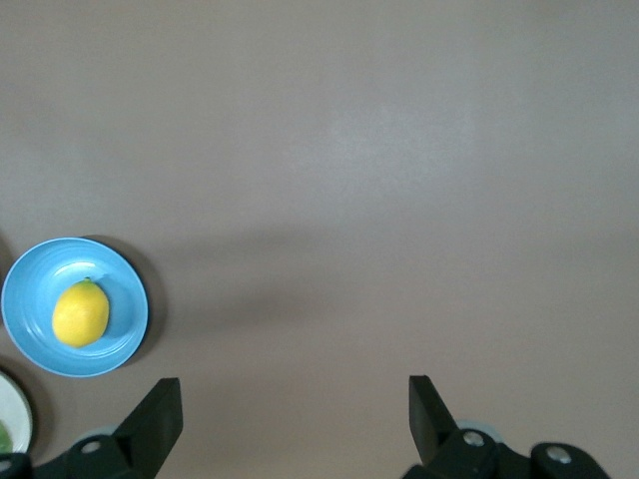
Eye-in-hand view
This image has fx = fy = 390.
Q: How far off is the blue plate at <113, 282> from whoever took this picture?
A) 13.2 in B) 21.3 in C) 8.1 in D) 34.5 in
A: B
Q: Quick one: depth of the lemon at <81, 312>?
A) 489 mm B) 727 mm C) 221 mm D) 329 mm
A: A
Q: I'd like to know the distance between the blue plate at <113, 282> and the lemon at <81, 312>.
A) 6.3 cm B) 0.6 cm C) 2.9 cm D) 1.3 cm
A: A
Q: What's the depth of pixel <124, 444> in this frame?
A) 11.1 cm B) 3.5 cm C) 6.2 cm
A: A
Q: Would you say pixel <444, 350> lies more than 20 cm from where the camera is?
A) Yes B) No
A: A
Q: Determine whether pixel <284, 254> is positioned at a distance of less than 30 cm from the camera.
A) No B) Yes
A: A
